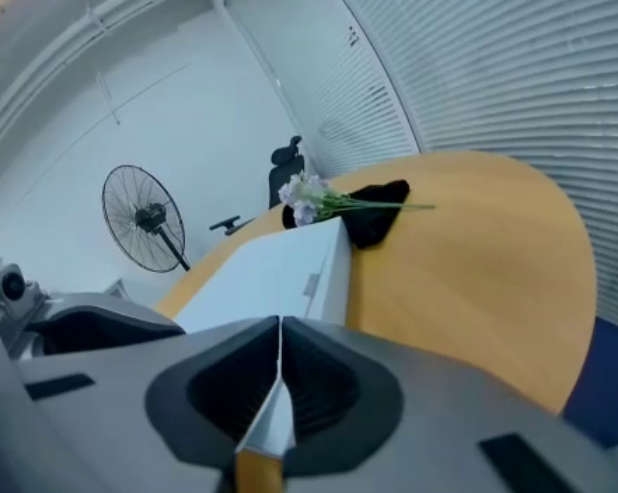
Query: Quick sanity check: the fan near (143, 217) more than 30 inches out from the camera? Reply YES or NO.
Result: YES
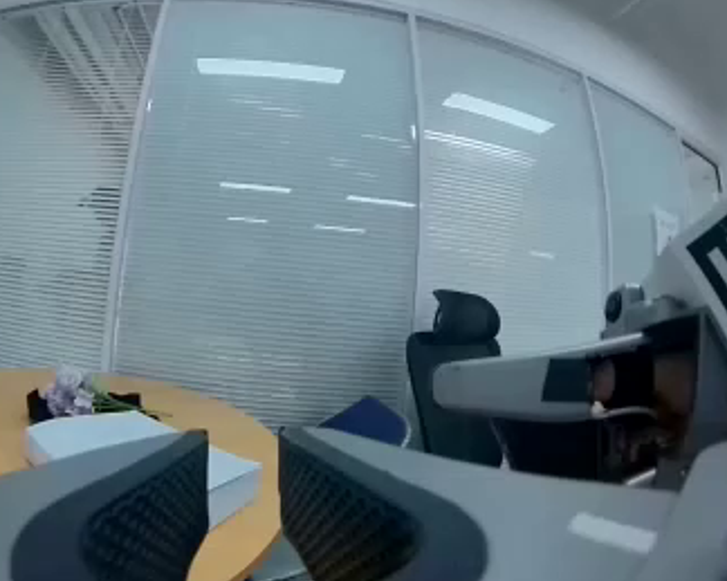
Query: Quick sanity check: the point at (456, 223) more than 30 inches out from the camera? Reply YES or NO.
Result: YES
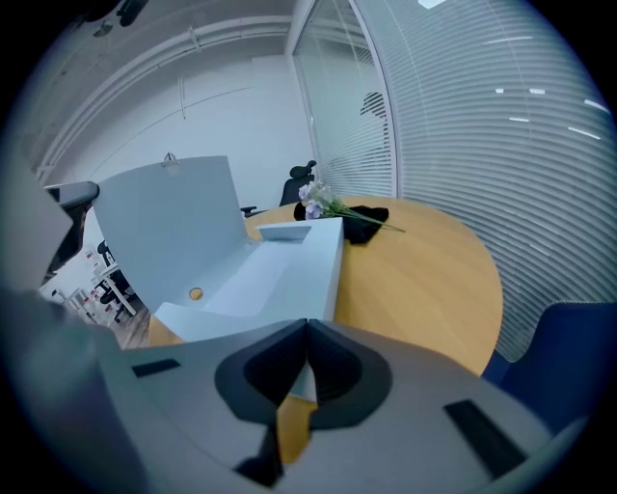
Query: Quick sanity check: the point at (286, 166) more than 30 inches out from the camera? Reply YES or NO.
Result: YES
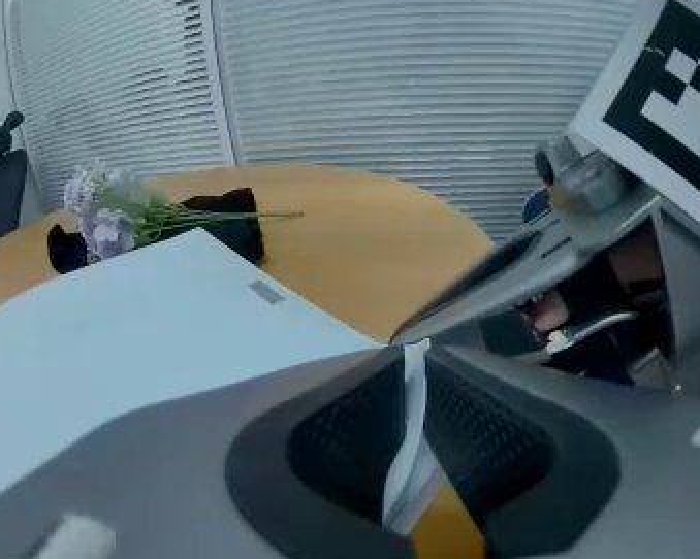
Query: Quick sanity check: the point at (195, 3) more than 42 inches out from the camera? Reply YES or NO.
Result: NO
